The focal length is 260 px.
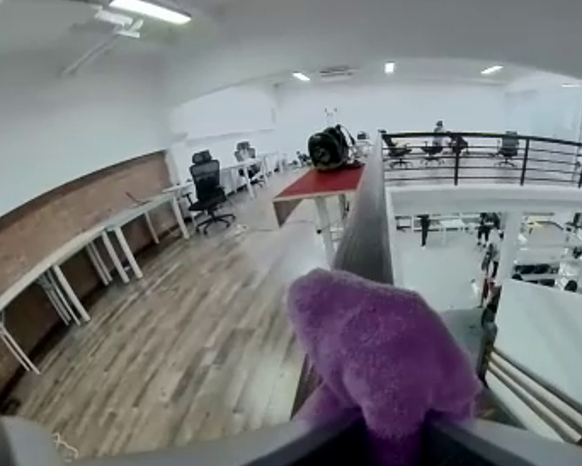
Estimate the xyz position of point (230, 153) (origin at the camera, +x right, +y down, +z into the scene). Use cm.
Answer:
(-147.9, -187.3, 652.1)

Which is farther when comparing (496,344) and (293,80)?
(293,80)

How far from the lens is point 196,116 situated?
5471 millimetres

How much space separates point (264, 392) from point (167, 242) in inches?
149.52

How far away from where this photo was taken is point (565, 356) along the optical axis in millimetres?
1029

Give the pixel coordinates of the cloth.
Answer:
(378, 352)

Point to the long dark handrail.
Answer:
[361, 240]

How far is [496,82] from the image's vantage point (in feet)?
17.71

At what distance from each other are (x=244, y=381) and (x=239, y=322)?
22.71 inches

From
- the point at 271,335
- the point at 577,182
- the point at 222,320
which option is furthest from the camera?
the point at 577,182

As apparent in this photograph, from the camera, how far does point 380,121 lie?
7105 mm

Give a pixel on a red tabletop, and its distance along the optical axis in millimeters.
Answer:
[327, 179], 2111 millimeters

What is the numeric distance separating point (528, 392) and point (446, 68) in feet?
25.57

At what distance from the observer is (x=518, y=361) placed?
1742 mm

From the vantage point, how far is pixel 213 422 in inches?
45.93

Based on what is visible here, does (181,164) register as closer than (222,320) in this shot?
No

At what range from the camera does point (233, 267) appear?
2.81 m

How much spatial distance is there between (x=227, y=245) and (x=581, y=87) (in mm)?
7307

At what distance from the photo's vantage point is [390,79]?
21.066 feet

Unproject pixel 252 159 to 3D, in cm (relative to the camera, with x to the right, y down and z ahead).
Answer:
(-97.2, -179.7, 666.9)
